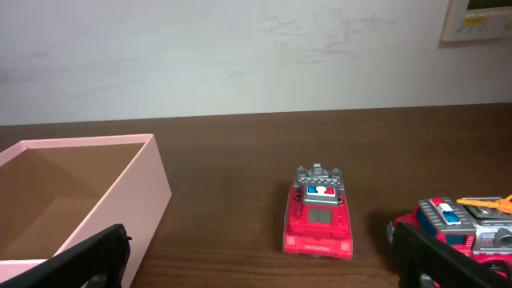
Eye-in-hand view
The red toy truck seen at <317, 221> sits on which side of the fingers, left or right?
Right.
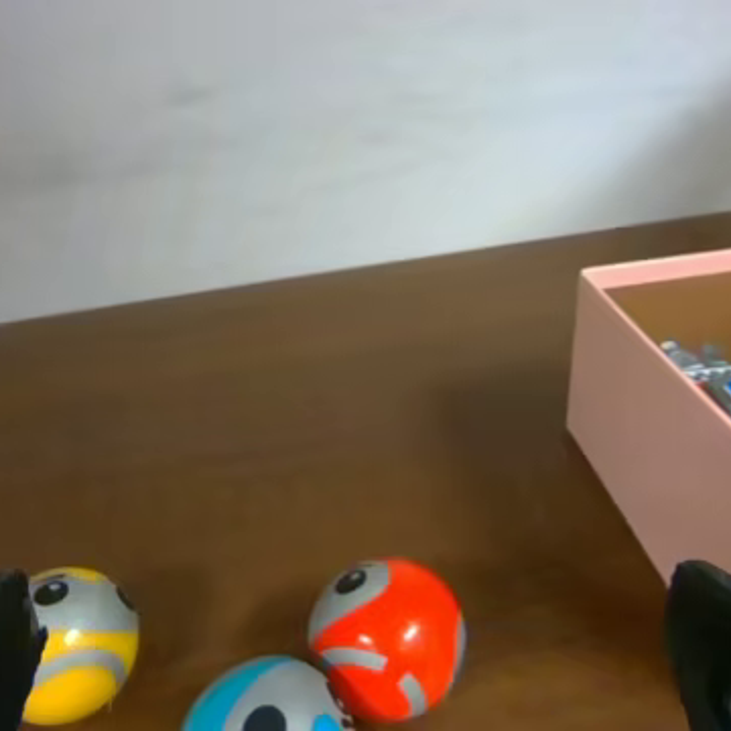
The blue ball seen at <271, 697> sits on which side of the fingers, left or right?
Left.
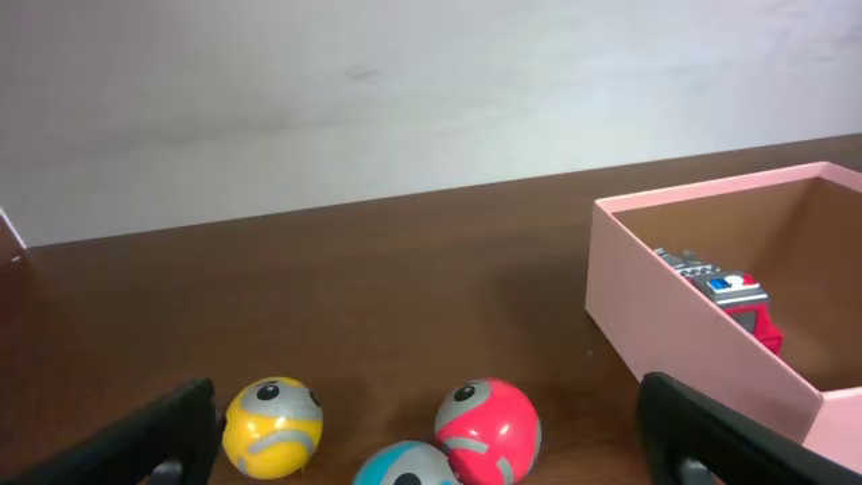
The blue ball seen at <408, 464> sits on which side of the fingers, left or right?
Left.
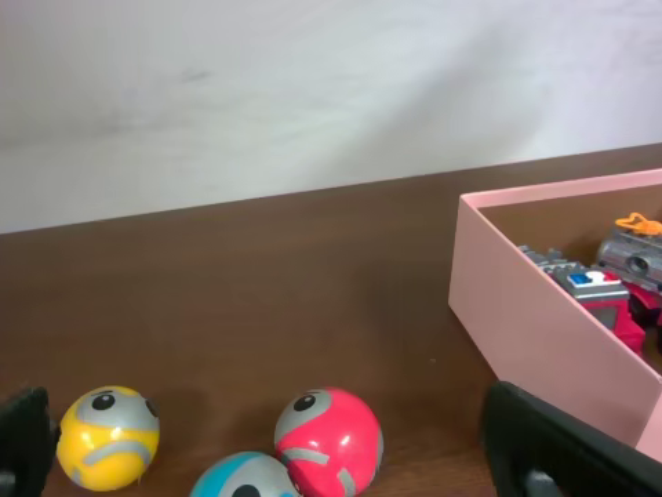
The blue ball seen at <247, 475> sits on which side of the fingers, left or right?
Left.
